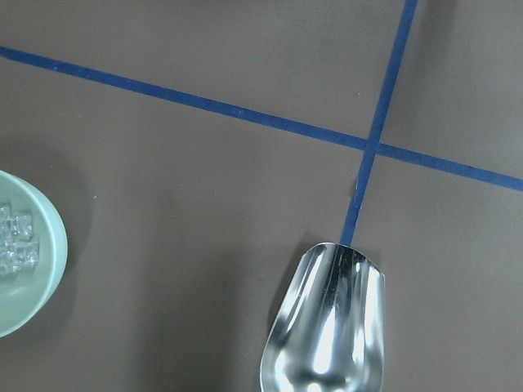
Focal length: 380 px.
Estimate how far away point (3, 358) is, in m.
0.34
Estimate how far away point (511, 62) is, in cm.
32.3
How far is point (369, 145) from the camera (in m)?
0.33
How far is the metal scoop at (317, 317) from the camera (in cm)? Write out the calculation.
Physical span ≈ 9.1 cm
Edge pixels: (275, 317), (383, 317)
Apparent span = 383 − 275 = 108 px
Depth = focal length × physical span ÷ apparent span = 380 × 9.1 ÷ 108 = 32.0 cm
